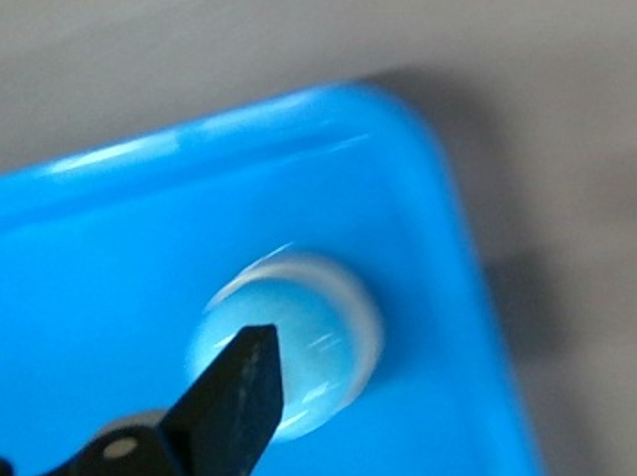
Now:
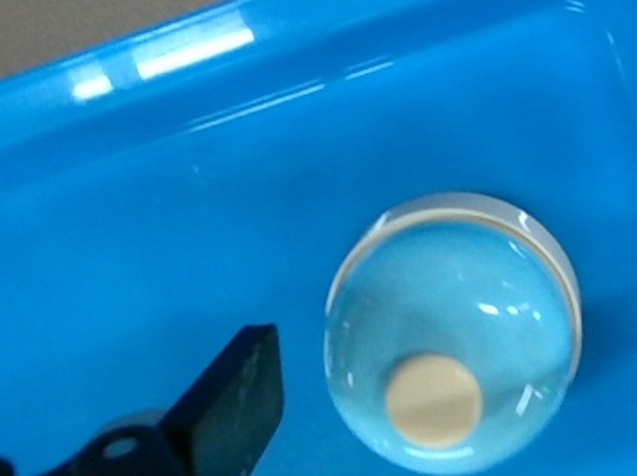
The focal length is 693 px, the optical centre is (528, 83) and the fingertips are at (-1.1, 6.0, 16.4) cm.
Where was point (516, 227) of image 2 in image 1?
[328, 280]
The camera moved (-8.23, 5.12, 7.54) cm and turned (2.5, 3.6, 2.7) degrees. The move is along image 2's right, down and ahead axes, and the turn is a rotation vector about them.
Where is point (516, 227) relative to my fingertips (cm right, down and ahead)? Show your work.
In image 1: (328, 280)
Lens distortion: small
With the camera's turn undone = (328, 280) rotated by (-2.5, -3.6, -2.7) degrees = (287, 328)
Shift in x = 287 - 516 = -229 px
Pixels from centre = 287 - 528 = -241 px
Depth = (focal length × move right - pixels from centre × move ahead) / shift = (693 × (-8.23) - (-241) × 7.54) / (-229) = (-5703.39 - (-1817.14)) / (-229) = -3886.25 / (-229) = 17.0 cm
Right of the camera = (x - centre x) × depth / focal length = (516 - 528) × 17.0 / 693 = -0.3 cm
Down from the camera = (y - centre y) × depth / focal length = (227 - 83) × 17.0 / 693 = 3.5 cm
Offset = (right, down, depth) - fingertips = (-0.3, 3.5, 17.0) - (-1.1, 6.0, 16.4) = (0.8, -2.5, 0.6) cm
Would the fingertips close on that exact spot? no
